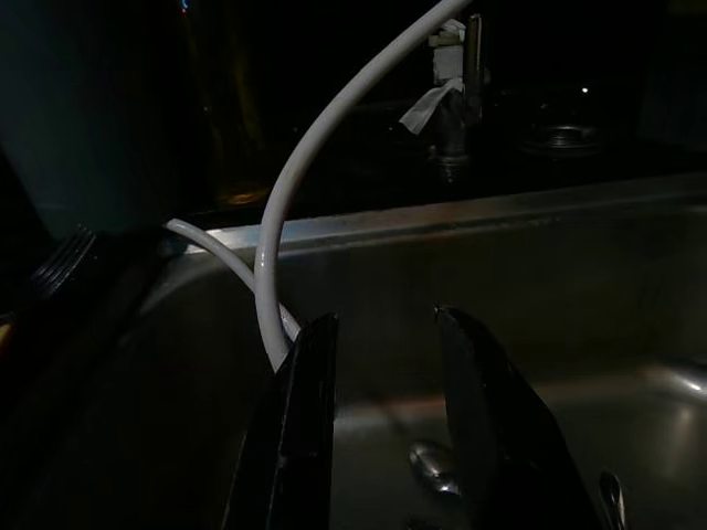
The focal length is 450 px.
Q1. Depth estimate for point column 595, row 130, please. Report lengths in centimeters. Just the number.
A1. 40.2

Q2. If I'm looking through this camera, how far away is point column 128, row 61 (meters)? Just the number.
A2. 0.296

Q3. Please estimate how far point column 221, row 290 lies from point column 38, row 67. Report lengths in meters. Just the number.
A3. 0.181

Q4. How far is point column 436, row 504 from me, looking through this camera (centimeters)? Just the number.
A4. 35.6

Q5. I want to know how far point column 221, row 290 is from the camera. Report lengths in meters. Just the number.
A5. 0.341

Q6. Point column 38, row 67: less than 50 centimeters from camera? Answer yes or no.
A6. yes

